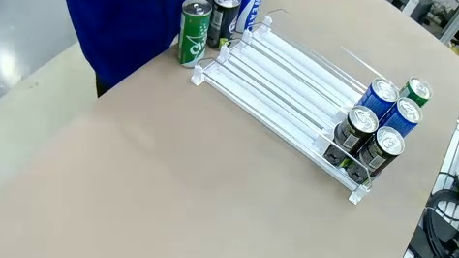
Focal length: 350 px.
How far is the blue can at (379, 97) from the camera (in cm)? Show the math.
Physical size ≈ 5.0 cm
Edges: (367, 88), (391, 106)
Size in the image = √((391 − 367)² + (106 − 88)²) = 30 px
Depth = focal length × physical size ÷ size in the image = 350 × 5.0 ÷ 30 = 58.3 cm
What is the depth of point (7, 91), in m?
1.386
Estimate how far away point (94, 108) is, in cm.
54.0
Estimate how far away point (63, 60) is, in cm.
156.7
